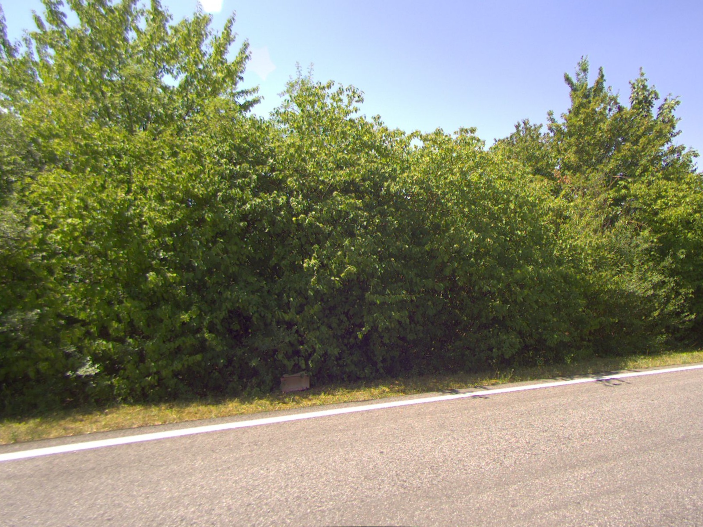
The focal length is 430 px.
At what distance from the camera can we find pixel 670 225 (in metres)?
11.5

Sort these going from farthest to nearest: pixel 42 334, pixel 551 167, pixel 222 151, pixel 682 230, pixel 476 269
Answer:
pixel 551 167 > pixel 682 230 > pixel 476 269 > pixel 222 151 > pixel 42 334

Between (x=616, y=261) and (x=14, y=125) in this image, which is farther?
(x=616, y=261)

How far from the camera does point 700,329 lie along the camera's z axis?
11833mm

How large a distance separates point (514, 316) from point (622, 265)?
588cm

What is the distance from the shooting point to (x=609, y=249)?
35.1 ft

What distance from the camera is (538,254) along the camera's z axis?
793 cm

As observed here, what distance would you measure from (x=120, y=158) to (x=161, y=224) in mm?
1286

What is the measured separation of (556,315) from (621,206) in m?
5.28

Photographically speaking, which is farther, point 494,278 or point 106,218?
point 494,278

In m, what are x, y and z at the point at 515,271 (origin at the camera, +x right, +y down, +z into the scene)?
(2.63, 0.12, 6.80)

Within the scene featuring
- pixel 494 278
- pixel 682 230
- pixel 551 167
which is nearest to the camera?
pixel 494 278

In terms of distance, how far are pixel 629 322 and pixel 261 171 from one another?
9.04 m

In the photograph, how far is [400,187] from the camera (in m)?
6.84

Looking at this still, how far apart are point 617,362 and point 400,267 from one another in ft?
14.0

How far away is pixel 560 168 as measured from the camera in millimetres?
13943

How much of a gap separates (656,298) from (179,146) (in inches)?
431

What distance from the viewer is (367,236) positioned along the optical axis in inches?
256

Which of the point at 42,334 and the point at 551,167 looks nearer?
the point at 42,334

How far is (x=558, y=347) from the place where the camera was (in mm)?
9241

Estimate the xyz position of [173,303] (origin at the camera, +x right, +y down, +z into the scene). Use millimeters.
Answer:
(-2405, 526, 5993)

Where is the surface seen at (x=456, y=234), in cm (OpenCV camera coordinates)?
(162, -43, 660)

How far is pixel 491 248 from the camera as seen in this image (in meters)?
6.71
